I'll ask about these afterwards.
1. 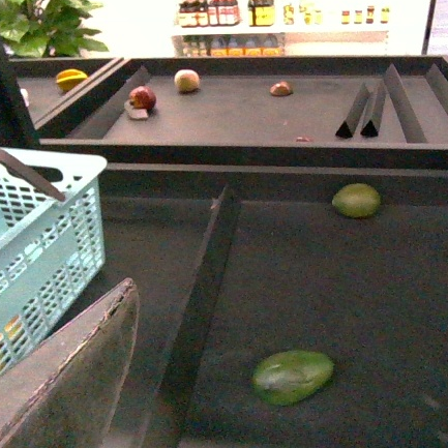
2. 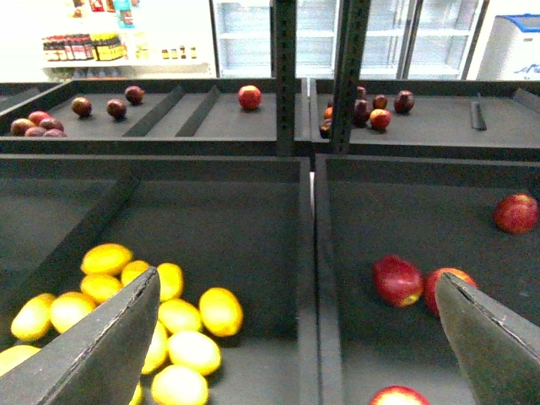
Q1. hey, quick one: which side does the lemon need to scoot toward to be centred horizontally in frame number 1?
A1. left

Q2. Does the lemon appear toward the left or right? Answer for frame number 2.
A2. left

